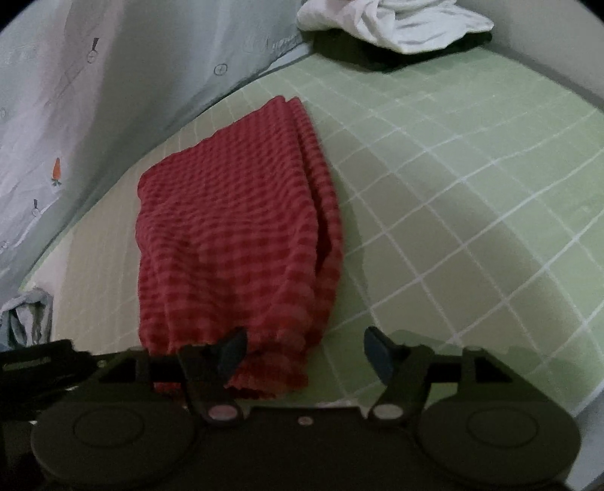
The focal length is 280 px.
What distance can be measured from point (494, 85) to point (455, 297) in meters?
0.303

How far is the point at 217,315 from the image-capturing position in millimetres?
193

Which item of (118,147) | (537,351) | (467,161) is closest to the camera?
(537,351)

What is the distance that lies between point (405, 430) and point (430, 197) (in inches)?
7.29

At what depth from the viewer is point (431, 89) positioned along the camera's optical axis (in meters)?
0.276

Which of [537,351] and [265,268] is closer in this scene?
[537,351]

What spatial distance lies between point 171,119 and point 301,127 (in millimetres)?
379

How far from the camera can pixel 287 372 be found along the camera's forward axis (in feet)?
0.469

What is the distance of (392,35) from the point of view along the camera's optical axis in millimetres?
253

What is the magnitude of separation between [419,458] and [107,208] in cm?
64.4

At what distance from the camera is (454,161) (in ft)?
0.674

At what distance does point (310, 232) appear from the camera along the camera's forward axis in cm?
19.9

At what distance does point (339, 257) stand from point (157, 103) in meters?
0.535

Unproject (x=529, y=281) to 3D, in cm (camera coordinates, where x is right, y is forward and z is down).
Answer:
(13.8, 13.5, 1.2)

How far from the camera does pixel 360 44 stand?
307 mm

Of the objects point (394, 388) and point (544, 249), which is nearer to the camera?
point (394, 388)

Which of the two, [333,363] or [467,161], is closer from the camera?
[333,363]

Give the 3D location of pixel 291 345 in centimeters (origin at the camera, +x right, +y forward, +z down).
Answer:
(-0.9, 14.6, 4.4)

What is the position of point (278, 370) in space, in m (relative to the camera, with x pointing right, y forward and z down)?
(-0.017, 0.143, 0.057)

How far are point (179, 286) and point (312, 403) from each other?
130mm

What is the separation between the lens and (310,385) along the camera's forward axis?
16.2 centimetres

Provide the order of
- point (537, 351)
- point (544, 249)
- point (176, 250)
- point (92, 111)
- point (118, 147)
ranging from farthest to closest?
point (118, 147), point (92, 111), point (176, 250), point (544, 249), point (537, 351)

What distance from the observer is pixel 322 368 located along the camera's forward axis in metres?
0.166
